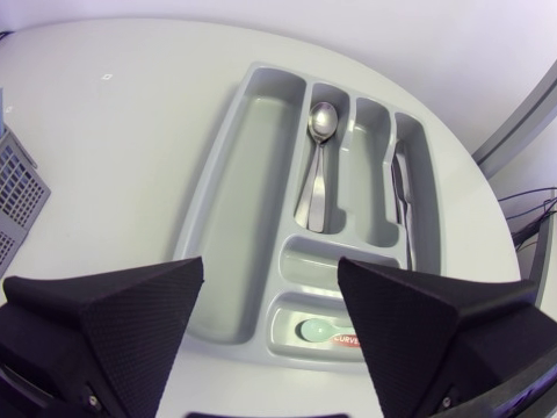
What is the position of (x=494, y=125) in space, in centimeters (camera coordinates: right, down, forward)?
(68.1, -24.8, 58.9)

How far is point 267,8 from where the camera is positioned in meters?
0.465

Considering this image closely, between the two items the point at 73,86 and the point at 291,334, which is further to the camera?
the point at 73,86

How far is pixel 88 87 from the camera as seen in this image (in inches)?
13.03

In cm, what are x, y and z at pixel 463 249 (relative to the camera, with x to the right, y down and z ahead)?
(28.9, 6.6, 33.6)

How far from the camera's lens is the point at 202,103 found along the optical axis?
355 millimetres

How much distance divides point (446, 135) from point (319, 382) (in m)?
0.520

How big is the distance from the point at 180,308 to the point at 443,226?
31.0cm

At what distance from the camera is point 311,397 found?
0.698ft

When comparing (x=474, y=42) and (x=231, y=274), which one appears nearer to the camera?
(x=231, y=274)

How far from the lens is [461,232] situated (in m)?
0.350

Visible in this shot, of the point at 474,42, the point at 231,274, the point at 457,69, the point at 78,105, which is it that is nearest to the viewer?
the point at 231,274

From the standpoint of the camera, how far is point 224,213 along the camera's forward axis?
0.932 ft

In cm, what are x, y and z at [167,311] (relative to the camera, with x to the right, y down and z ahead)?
(-3.6, 3.4, 7.6)

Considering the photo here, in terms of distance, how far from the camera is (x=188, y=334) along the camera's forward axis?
0.632 ft

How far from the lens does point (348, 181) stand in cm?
31.1

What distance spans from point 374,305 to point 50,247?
322 mm

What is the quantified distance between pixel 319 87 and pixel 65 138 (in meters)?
0.381

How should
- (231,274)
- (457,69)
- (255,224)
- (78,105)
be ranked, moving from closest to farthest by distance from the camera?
(231,274) → (255,224) → (78,105) → (457,69)

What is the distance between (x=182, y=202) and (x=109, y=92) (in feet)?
0.827

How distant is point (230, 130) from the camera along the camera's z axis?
11.19 inches

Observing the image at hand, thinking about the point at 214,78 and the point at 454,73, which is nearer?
the point at 214,78

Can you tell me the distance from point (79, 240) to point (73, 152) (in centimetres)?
13.4
